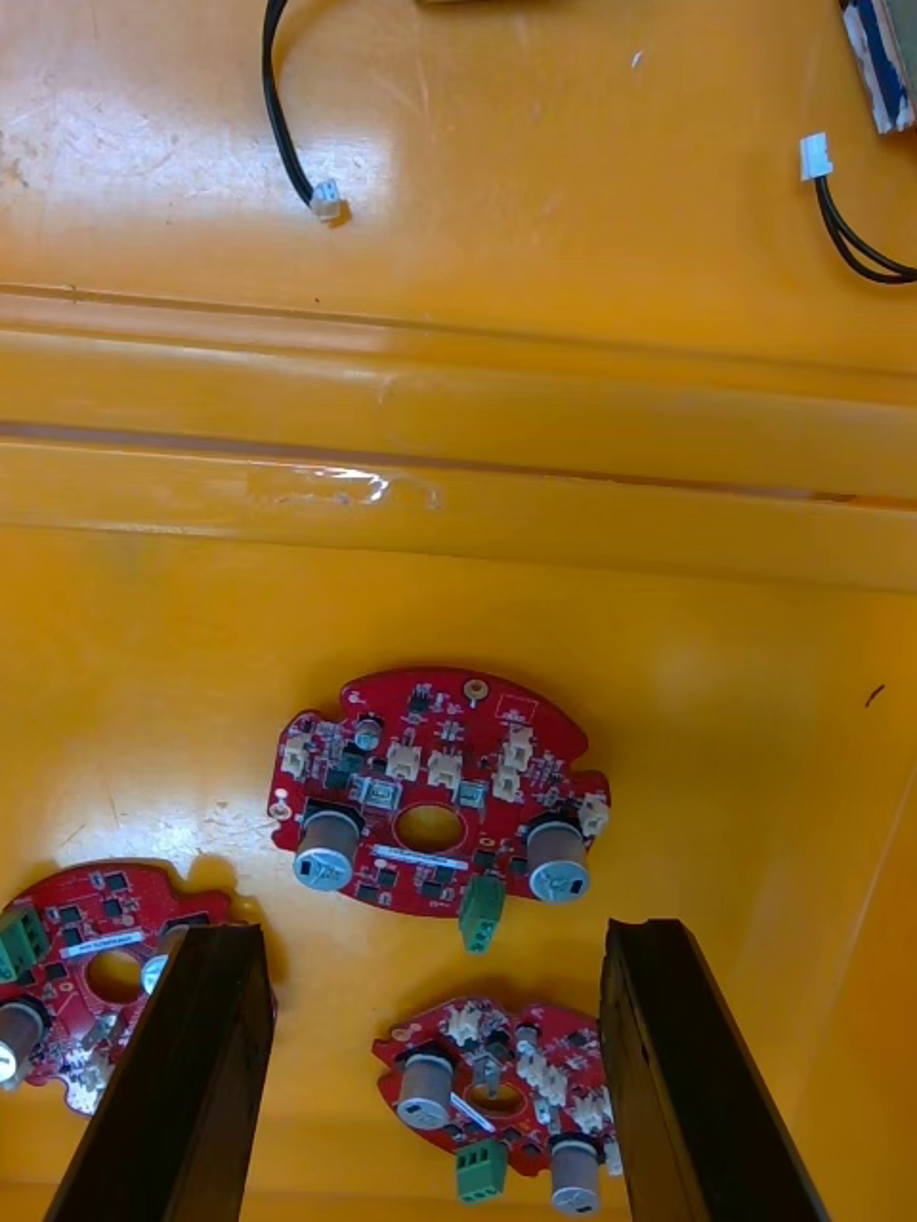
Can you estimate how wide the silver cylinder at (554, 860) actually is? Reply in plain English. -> From the image, the width of the silver cylinder at (554, 860) is estimated at 1.5 centimeters.
